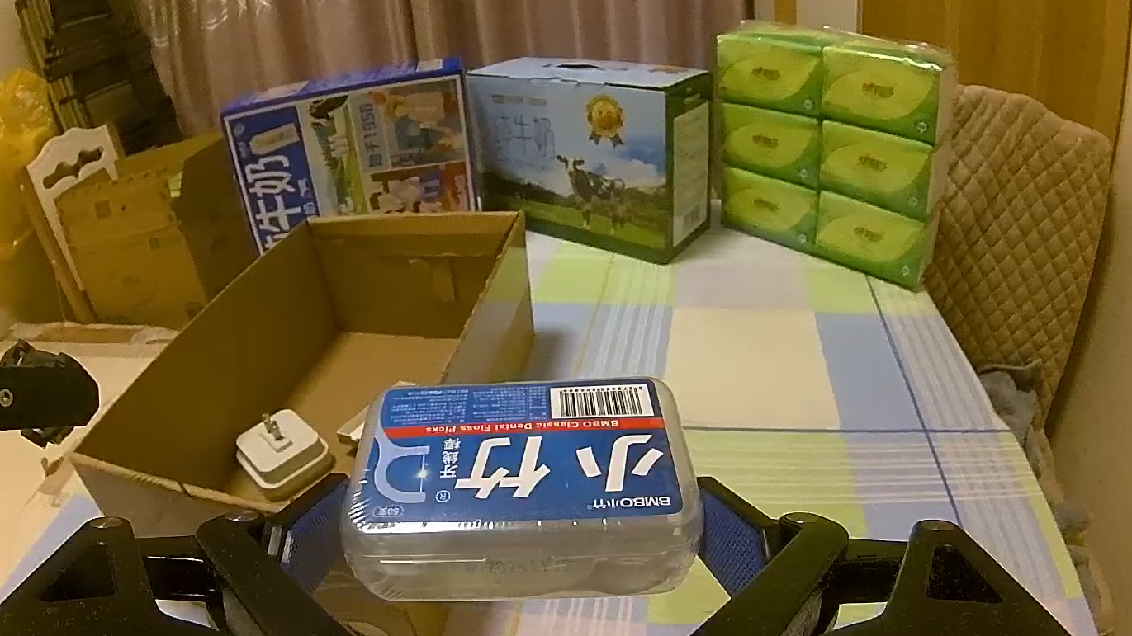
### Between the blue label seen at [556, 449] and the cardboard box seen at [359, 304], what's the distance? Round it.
approx. 50 centimeters

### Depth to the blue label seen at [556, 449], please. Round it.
approx. 13 centimeters

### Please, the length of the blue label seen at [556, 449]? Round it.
approx. 7 centimeters

